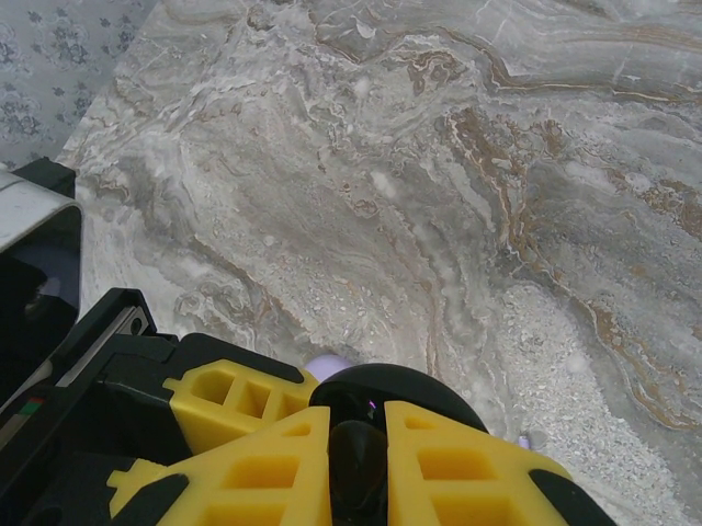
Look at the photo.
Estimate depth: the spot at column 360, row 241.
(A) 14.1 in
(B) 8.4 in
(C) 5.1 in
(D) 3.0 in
(A) 14.1 in
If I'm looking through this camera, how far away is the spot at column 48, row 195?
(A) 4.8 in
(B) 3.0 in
(B) 3.0 in
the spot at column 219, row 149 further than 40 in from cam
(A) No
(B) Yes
(A) No
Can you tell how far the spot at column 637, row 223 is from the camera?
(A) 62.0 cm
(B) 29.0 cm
(B) 29.0 cm
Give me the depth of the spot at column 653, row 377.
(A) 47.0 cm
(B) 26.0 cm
(B) 26.0 cm
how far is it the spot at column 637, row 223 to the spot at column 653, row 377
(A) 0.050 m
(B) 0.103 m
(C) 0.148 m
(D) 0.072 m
(B) 0.103 m
